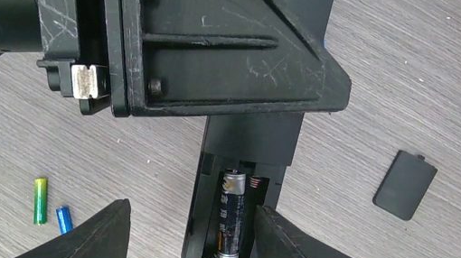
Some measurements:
Ignoring sideways offset, the green battery is ahead of the fingertips along the gripper's pointing direction by 4.1 inches.
The lateral shift required before the jaws line up with the green battery is 5.7 inches to the left.
Horizontally, the remote is offset from the gripper to the right.
The Euclidean distance from the gripper fingertips to the small flat black cover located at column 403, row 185 is 10.1 inches.
